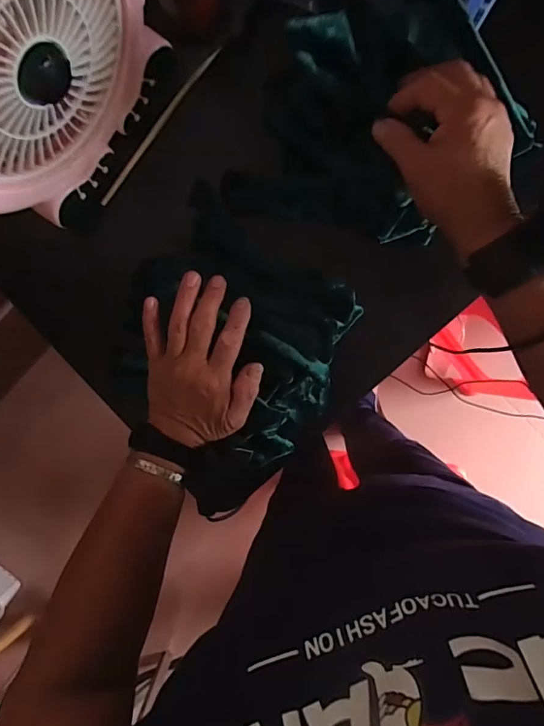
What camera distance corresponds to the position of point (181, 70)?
447 millimetres

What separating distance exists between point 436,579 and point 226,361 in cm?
23.0

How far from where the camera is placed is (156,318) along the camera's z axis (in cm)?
40.2

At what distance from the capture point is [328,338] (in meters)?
0.438

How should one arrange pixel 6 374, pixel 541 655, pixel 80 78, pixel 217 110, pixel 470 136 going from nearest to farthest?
pixel 541 655 → pixel 470 136 → pixel 80 78 → pixel 217 110 → pixel 6 374

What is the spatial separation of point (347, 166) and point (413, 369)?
0.852 m

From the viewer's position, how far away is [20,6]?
11.36 inches

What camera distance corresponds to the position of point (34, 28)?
11.95 inches

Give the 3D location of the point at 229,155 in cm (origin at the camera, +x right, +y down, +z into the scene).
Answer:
(-4.5, -21.9, 48.4)

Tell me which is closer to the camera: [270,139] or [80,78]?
[80,78]

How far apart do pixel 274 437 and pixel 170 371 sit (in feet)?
0.448

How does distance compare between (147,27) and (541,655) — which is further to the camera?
(147,27)

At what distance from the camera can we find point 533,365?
34.0cm

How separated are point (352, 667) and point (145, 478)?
0.274 metres

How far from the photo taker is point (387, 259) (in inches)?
18.60

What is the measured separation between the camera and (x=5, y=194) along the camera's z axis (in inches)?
14.92

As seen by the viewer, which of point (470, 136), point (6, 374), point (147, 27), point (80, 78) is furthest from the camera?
point (6, 374)

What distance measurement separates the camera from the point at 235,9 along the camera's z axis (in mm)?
433

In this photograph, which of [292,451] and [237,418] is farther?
[292,451]

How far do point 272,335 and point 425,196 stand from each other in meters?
0.177

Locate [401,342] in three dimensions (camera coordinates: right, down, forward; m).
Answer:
(0.141, -0.023, 0.500)

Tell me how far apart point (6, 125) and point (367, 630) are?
397mm

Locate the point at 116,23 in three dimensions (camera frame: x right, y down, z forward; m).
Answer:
(-0.125, -0.273, 0.369)
